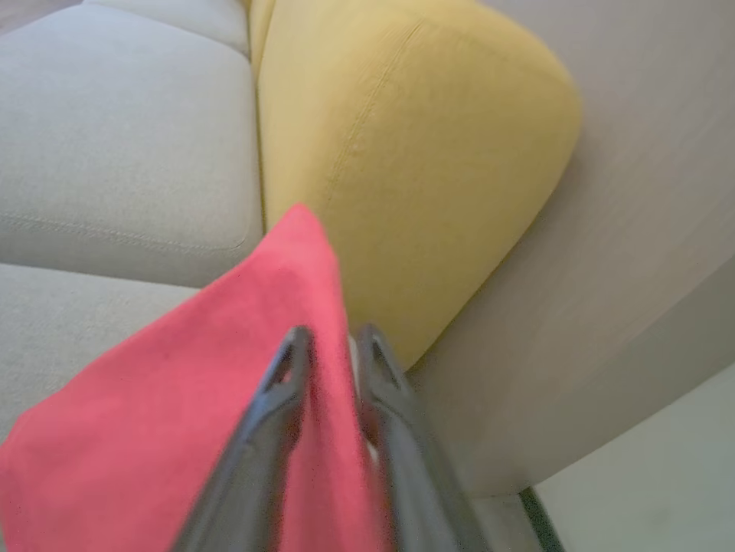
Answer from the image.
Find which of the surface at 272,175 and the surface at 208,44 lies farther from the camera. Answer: The surface at 208,44.
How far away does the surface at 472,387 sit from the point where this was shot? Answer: Approx. 589 mm.
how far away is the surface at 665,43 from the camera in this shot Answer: Approx. 426 mm.
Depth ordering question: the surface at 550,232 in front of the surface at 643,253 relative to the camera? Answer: No.
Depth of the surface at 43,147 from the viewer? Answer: Approx. 468 mm.
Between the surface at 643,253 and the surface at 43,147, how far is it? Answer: Approx. 737 mm.
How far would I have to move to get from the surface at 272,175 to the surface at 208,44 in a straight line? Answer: Approx. 902 mm.
